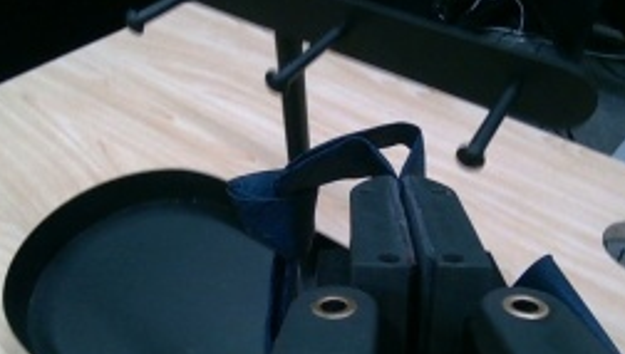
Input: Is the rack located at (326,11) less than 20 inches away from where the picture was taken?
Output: Yep
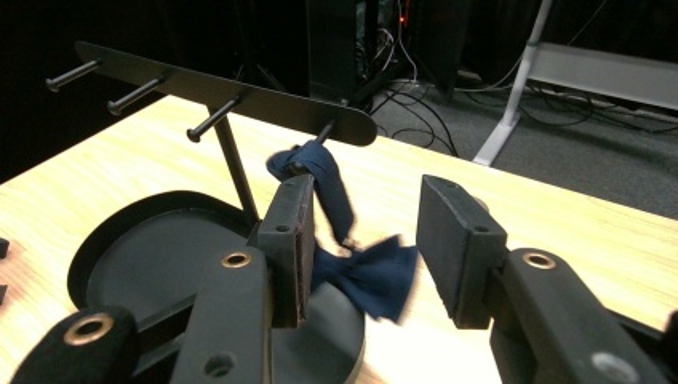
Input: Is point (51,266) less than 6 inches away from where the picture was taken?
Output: Nope
